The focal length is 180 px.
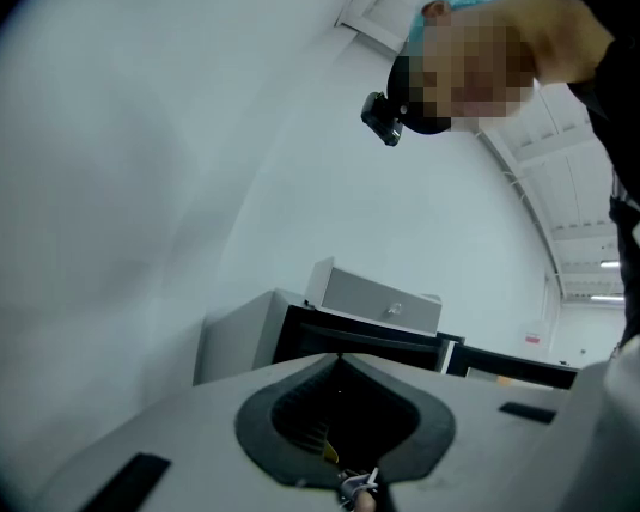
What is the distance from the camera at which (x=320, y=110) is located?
0.62 meters

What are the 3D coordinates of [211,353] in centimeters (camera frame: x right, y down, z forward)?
(-34.2, 29.8, 47.7)

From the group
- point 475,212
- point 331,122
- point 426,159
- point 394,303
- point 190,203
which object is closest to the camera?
point 394,303

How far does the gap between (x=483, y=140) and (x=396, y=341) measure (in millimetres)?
1968

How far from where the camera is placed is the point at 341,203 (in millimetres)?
638

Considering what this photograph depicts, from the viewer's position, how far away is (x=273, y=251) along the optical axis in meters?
0.56

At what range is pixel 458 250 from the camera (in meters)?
0.86

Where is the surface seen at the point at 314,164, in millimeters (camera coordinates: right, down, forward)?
(-24, -326, 606)

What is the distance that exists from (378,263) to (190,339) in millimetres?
678

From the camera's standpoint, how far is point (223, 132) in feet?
1.53

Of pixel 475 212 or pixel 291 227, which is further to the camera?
pixel 475 212

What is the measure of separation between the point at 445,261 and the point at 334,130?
81.7cm

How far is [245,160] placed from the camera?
19.89 inches

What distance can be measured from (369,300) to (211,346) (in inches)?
19.96

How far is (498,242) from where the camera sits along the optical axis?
1.05 meters

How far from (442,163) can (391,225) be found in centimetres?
58.9

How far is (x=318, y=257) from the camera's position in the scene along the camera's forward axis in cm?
60.4

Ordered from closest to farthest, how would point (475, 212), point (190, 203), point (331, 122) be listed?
1. point (190, 203)
2. point (331, 122)
3. point (475, 212)

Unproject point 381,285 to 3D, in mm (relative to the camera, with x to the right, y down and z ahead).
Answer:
(96, 46, 272)

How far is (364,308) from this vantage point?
0.870 ft

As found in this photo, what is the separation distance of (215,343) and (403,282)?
0.74 meters

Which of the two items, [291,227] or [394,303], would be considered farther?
[291,227]

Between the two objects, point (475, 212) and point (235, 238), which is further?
point (475, 212)
